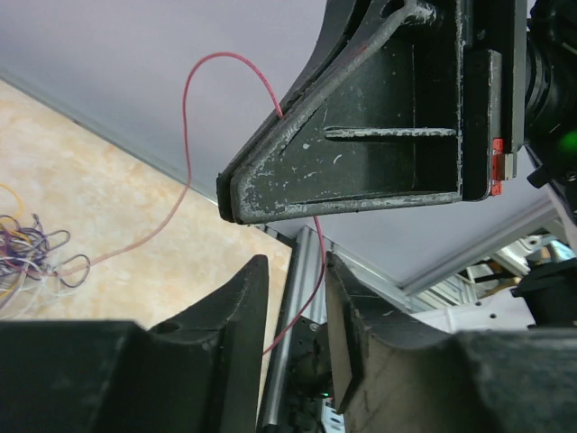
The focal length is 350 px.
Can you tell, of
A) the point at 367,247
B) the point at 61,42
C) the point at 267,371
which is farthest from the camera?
the point at 367,247

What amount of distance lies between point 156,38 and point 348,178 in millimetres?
552

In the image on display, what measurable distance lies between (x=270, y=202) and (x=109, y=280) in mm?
452

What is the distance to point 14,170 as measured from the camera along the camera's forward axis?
0.477m

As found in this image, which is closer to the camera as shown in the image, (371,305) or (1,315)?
(371,305)

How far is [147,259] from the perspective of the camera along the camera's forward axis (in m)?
0.514

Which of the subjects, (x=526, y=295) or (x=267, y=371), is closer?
(x=526, y=295)

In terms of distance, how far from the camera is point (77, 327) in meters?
0.034

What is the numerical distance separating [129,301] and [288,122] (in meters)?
0.451

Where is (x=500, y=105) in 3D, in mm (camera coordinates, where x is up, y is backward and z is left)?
(38, -120, -71)

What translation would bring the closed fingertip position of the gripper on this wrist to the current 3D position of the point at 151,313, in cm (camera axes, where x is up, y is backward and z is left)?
(-11.1, -32.4, 19.3)

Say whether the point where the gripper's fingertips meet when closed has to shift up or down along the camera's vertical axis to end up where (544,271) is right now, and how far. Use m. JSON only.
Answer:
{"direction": "down", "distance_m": 0.043}

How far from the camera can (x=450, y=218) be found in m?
0.688

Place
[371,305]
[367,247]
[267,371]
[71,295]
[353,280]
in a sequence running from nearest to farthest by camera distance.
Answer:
[371,305] < [353,280] < [71,295] < [267,371] < [367,247]

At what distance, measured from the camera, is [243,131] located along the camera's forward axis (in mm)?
622

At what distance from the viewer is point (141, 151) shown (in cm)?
64.3

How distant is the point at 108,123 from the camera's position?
637mm

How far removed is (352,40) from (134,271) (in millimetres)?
471

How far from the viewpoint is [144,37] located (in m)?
0.540

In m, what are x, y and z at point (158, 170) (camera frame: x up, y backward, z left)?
(0.084, -0.628, 0.241)

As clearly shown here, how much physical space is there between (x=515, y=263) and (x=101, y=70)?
1333 mm

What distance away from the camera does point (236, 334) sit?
7.1 centimetres

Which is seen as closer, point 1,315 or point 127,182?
point 1,315

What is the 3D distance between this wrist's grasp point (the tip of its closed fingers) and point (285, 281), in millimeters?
508

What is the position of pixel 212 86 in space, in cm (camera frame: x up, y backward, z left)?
(21.5, -57.7, 13.3)

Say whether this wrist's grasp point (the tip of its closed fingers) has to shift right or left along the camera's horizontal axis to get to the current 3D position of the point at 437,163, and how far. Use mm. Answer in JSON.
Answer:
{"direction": "right", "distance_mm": 50}
